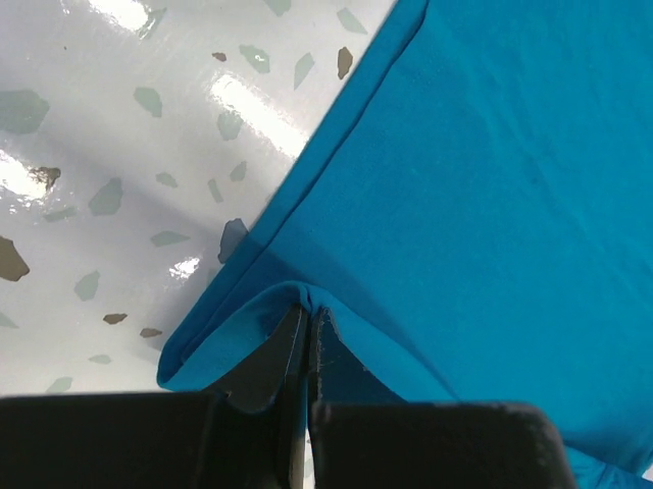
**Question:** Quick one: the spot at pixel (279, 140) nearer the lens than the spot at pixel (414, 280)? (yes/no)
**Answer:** yes

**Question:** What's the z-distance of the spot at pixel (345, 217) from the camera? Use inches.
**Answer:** 7.8 inches

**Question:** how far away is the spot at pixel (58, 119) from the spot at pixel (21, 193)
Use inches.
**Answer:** 1.2 inches

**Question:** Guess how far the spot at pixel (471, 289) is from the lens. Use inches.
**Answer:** 10.0 inches

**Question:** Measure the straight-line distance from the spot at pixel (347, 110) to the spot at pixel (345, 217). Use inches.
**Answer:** 2.0 inches

